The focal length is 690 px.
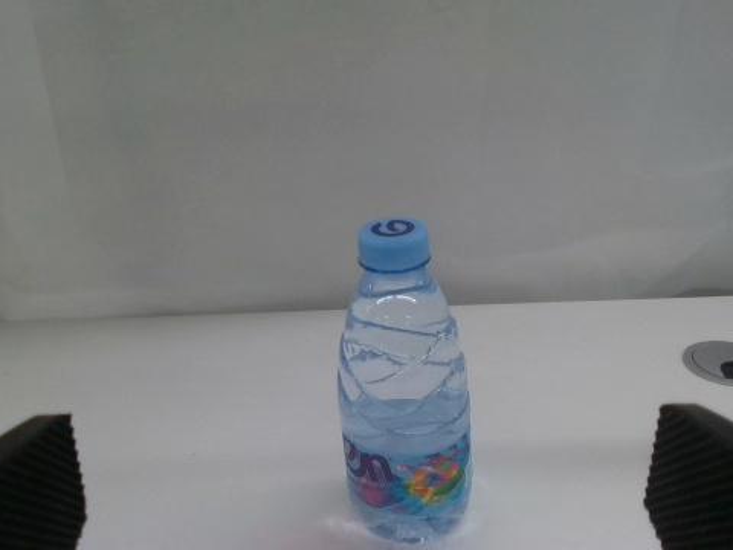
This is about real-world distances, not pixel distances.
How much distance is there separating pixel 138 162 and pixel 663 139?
41.9 centimetres

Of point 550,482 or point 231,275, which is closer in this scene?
point 550,482

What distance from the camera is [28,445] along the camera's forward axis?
10.1 cm

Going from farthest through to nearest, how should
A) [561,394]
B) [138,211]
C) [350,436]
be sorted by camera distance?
[138,211] → [561,394] → [350,436]

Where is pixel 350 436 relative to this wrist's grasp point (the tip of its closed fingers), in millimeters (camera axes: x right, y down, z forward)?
(-9, 46, 216)

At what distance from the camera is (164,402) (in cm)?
48.9

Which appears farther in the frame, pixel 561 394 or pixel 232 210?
pixel 232 210

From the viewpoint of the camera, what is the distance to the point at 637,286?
616mm

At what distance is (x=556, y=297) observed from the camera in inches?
24.36

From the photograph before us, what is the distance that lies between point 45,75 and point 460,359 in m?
0.398

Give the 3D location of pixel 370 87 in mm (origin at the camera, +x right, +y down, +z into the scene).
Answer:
(3, -143, 530)

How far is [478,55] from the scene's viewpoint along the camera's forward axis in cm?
52.1

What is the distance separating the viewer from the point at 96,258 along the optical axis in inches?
23.31

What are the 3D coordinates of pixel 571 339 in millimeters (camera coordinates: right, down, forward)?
(156, 49, 533)

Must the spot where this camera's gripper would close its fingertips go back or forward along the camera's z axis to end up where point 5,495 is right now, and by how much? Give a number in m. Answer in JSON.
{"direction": "back", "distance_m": 0.025}

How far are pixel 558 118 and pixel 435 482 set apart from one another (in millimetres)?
329

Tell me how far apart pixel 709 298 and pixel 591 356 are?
143 millimetres

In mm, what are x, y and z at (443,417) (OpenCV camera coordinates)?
(35, 66, 320)

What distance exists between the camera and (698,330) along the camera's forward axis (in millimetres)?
536

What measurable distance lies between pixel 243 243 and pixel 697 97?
1.237 ft

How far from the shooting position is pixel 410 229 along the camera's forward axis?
0.298 m

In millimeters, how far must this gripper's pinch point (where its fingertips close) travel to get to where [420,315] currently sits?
190

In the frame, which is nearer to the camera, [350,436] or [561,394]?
[350,436]

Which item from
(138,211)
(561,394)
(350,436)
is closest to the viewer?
(350,436)

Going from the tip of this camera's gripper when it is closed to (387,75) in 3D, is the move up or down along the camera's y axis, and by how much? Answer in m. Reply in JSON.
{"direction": "up", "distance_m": 0.184}

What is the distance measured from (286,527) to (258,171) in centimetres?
29.3

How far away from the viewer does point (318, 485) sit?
403 mm
